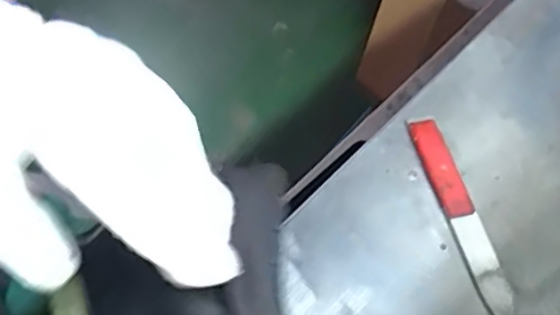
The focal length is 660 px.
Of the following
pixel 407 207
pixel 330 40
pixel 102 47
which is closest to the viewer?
pixel 102 47

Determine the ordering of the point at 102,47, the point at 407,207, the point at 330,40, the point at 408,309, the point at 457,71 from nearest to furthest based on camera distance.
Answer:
the point at 102,47 < the point at 408,309 < the point at 407,207 < the point at 457,71 < the point at 330,40

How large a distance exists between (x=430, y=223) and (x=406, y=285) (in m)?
0.052

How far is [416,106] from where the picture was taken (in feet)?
1.707

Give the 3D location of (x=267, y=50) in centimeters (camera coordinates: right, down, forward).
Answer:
(-2.8, -24.8, 153.5)

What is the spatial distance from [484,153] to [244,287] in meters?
0.291

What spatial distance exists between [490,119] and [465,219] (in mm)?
98

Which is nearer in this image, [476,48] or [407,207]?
[407,207]

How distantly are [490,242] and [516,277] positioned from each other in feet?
0.096

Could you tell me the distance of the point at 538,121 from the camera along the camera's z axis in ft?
1.727

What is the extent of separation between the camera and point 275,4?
61.42 inches

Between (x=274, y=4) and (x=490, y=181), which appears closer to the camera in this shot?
(x=490, y=181)

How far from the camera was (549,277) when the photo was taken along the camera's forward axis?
45.0 cm

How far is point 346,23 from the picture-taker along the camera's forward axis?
1550 millimetres

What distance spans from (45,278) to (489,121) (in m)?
0.370

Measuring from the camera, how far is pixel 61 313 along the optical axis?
29.7 cm

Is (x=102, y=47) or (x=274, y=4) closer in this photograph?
(x=102, y=47)

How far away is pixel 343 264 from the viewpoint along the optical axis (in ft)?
1.488

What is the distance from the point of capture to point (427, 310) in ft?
1.429

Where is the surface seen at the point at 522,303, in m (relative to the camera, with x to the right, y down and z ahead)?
(0.160, 0.097, 0.439)

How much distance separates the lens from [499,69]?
55.3cm

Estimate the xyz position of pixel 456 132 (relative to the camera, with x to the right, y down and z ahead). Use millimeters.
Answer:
(136, -19, 512)

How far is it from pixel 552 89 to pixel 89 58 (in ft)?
1.313
